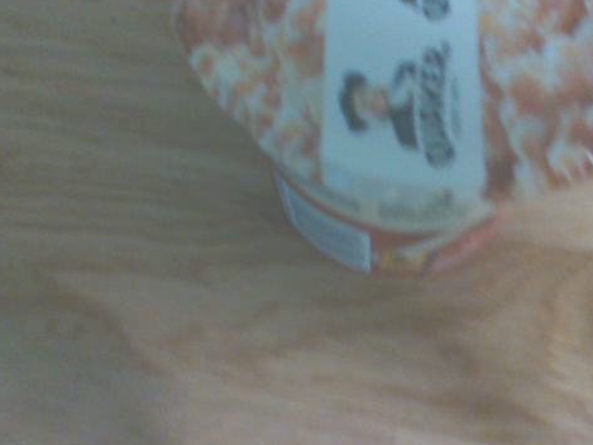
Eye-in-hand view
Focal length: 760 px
Q1. Need depth of the surface at x=133, y=339 from the camera. Measure in mm. Leave out the unit.
A1. 209

Q2. Camera-to-surface at x=410, y=305 range in mm? Leave out the unit.
A2. 209

Q3. distance camera the surface at x=22, y=191
Measure in mm. Leave out the unit.
A3. 223

Q4. Quick one: depth of the surface at x=172, y=295 in mm? Leave out the unit.
A4. 212

Q5. Could you tell me how far apart the surface at x=172, y=295 and the surface at x=410, y=305 really are in mm? Leave out the unit.
A5. 65

Q6. Checking: how far is the surface at x=435, y=354 from my camera right now in mm? Leave out the unit.
A6. 204

